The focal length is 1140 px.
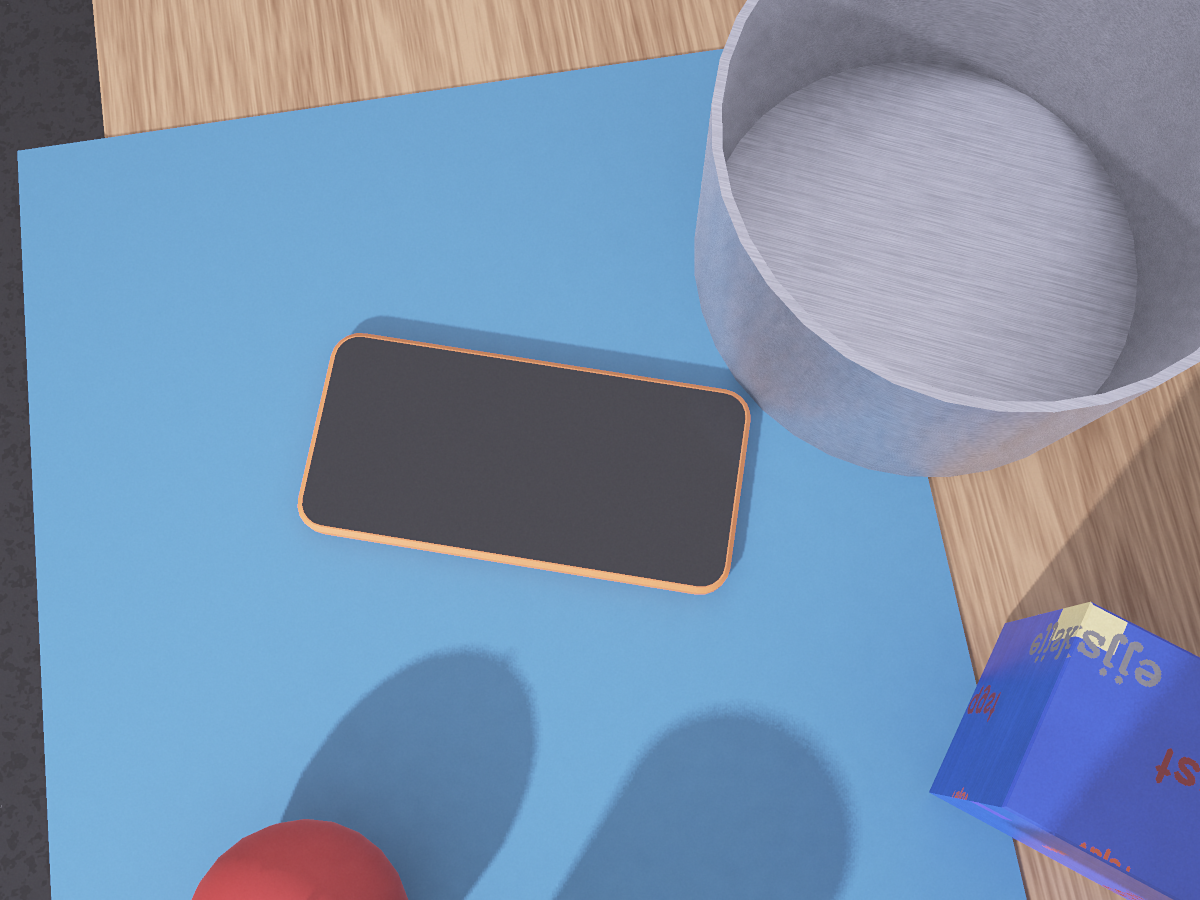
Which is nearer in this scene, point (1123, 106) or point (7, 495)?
point (1123, 106)

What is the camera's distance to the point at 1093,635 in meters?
0.318

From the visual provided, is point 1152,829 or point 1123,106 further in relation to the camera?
point 1123,106

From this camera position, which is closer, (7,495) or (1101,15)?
(1101,15)

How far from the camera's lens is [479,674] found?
38.7 cm

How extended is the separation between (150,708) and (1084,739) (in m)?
0.293

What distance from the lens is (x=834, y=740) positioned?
0.381 m

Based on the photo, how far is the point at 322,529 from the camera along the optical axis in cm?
39.1

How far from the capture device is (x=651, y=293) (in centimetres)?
41.9

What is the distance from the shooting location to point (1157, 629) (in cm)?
39.1

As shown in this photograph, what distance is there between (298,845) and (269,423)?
0.150 meters

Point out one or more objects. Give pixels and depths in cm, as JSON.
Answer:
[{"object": "phone", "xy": [527, 463], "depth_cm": 39.5}]

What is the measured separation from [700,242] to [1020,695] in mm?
177

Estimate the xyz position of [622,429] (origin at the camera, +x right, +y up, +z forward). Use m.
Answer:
(0.008, 0.007, 0.398)

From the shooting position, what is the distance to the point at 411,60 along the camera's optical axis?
443 millimetres

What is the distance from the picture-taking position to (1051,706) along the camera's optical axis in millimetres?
314

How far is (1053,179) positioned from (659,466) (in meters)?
0.185

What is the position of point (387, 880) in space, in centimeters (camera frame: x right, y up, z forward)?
(-6.2, -12.6, 33.4)
